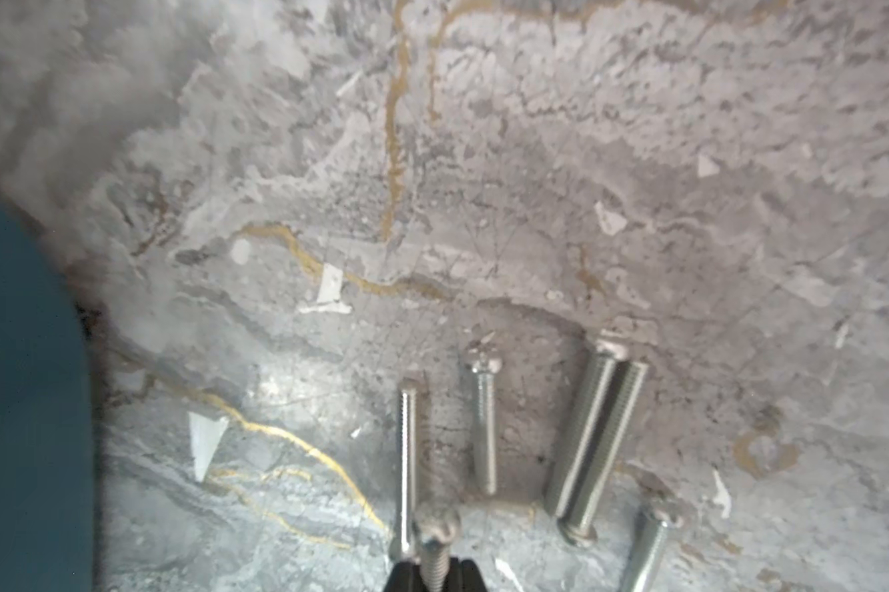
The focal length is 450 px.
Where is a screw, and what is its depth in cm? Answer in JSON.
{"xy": [577, 523], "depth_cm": 10.7}
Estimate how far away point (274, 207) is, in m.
0.093
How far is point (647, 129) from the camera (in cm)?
8.5
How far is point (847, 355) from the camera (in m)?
0.096
